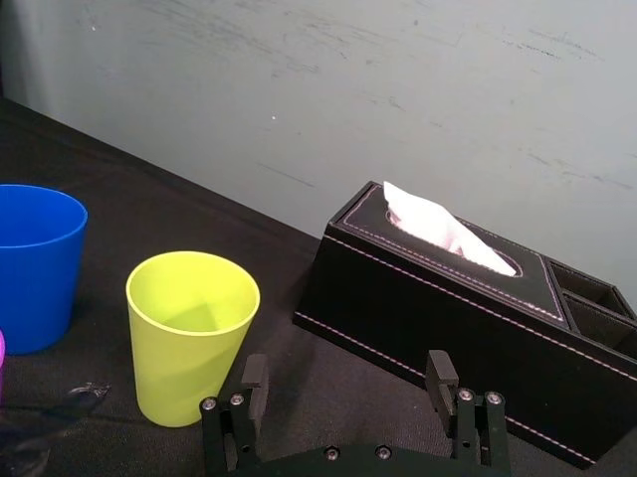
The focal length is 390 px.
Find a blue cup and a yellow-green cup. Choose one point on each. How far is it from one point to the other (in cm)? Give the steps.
Blue cup: pixel (43, 221), depth ≈ 23.5 cm
Yellow-green cup: pixel (193, 300), depth ≈ 22.7 cm
Offset in the image plane ≈ 10.5 cm
Depth offset = 23.5 - 22.7 = 0.8 cm
Distance = √(offset in the image plane² + depth offset²) = √(10.5² + 0.8²) = 10.5 cm
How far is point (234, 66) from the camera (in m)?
0.67
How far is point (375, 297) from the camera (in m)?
0.28
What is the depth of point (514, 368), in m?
0.26
